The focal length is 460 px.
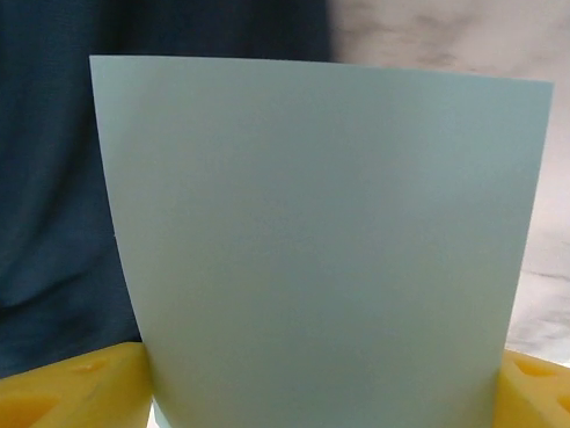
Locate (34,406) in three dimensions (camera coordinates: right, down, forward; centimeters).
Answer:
(-3.9, 3.0, 7.5)

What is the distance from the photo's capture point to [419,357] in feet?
0.278

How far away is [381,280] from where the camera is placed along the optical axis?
0.079 meters

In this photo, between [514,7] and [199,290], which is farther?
[514,7]

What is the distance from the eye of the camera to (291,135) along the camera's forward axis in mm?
72

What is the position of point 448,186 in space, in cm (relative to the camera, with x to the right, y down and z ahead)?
(2.7, -0.5, 7.3)

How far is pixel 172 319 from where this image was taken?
0.308ft

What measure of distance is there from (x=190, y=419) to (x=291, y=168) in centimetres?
5.7

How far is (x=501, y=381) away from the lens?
7.8 cm

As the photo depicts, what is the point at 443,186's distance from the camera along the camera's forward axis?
73mm

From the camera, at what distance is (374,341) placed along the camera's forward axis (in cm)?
8.3

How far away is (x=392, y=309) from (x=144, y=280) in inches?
1.99

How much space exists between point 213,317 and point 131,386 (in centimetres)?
1.9

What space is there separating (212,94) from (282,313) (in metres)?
0.040

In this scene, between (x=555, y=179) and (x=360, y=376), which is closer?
(x=360, y=376)

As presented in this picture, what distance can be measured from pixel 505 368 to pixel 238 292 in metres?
0.049

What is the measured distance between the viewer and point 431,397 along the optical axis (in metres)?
0.088

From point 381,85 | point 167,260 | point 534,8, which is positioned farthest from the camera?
point 534,8

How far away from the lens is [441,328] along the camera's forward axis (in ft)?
0.274

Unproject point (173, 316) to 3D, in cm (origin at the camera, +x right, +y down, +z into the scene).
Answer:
(-2.2, 2.0, 9.3)

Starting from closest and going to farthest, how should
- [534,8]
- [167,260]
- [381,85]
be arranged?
[381,85], [167,260], [534,8]

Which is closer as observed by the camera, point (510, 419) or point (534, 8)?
point (510, 419)

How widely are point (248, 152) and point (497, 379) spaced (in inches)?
2.29
